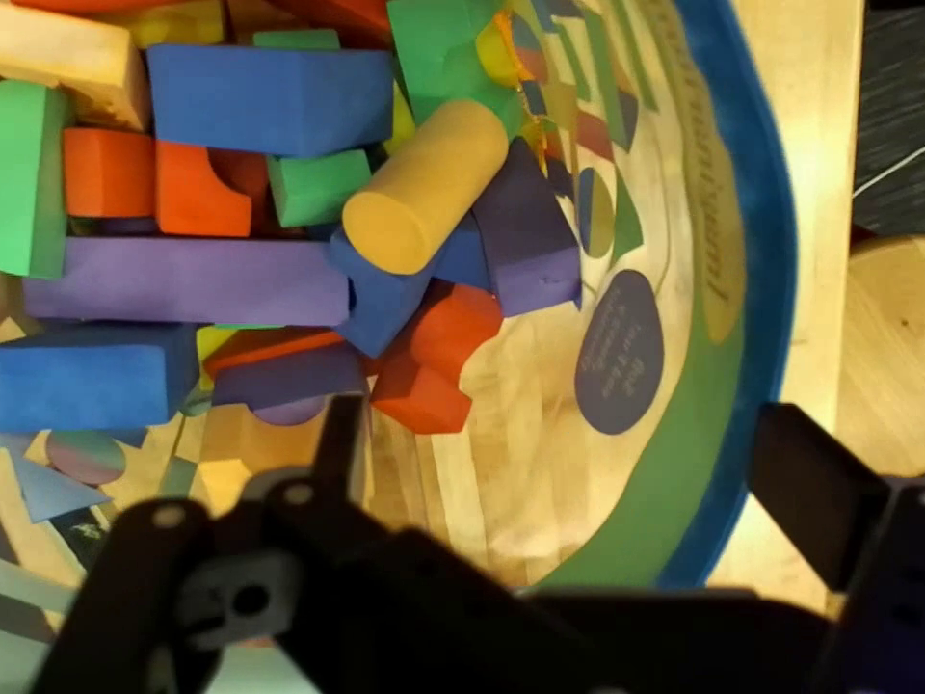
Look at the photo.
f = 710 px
**how long is the angular blue block at pixel (x=252, y=99) actually, not in the image
1: 2.0 centimetres 2: 5.8 centimetres 3: 3.4 centimetres 4: 9.9 centimetres**
4: 9.9 centimetres

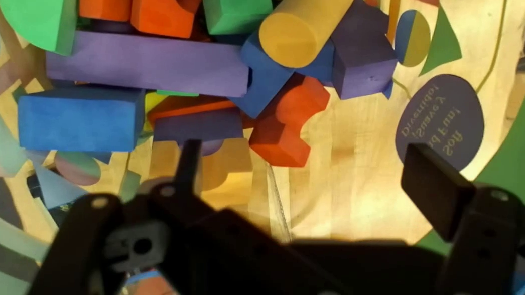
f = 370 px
**how long is the chunky purple block at pixel (x=114, y=59) actually, not in the image
1: 7.0 centimetres 2: 14.9 centimetres**
2: 14.9 centimetres

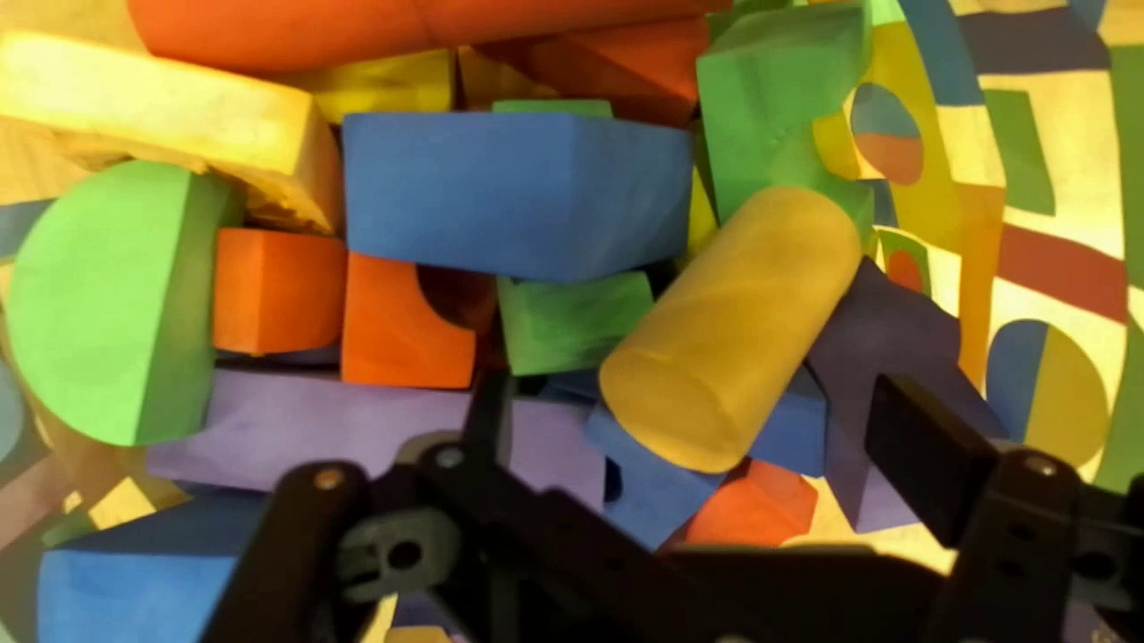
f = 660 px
**how long is the blue block at pixel (x=542, y=197) actually, not in the image
1: 10.0 centimetres 2: 6.4 centimetres**
1: 10.0 centimetres

